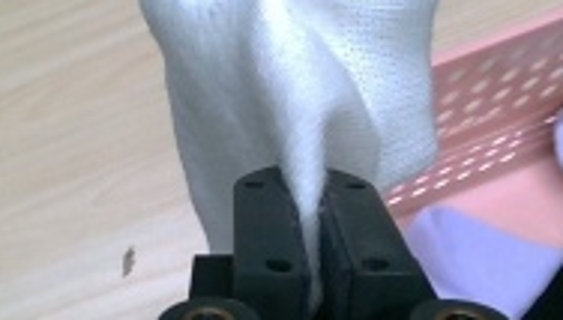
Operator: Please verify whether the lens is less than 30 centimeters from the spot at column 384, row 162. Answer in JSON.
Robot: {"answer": true}
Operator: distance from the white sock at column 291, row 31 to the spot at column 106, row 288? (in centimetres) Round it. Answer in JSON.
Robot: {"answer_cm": 24}
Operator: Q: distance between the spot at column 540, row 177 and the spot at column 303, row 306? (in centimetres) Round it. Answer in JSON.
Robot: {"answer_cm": 28}
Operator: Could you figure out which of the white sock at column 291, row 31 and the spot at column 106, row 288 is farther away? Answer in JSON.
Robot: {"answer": "spot at column 106, row 288"}
